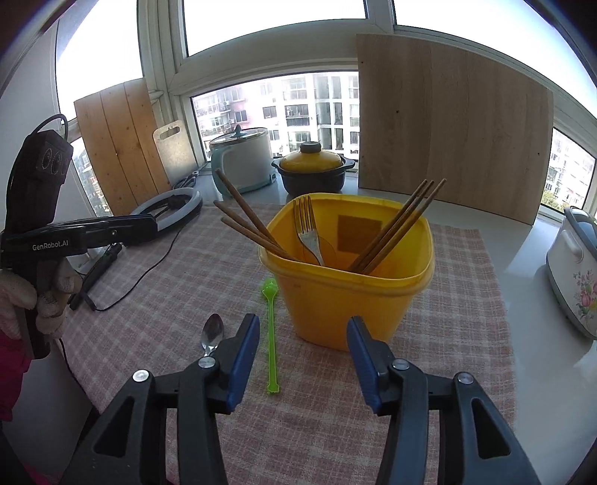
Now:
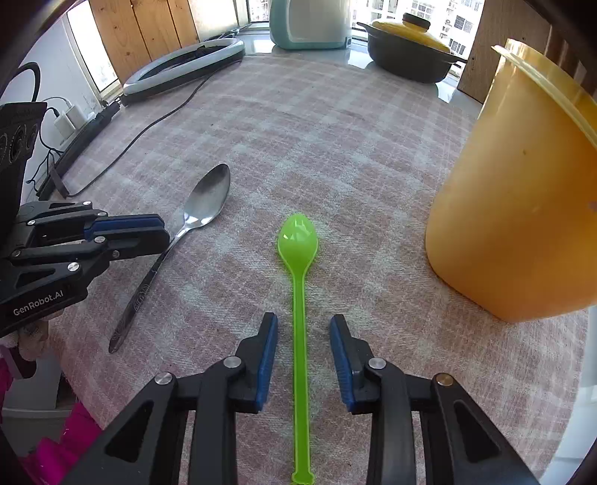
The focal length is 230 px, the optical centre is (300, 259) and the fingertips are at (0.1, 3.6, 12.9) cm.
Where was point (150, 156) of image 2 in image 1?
[152, 292]
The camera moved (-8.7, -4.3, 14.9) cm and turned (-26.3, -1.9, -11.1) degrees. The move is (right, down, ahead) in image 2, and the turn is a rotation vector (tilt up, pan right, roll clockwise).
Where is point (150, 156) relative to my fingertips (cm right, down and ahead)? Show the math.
Same point in image 1: (152, 292)
Lens distortion: too large to triangulate
Estimated depth ≈ 18.7 cm
Right of the camera ≈ -15.9 cm
Down from the camera ≈ -10.9 cm
Offset = (right, down, depth) - fingertips = (-15.9, -10.9, 18.7) - (0.1, 3.6, 12.9) = (-16.0, -14.5, 5.8) cm
Would the fingertips close on that exact spot? no
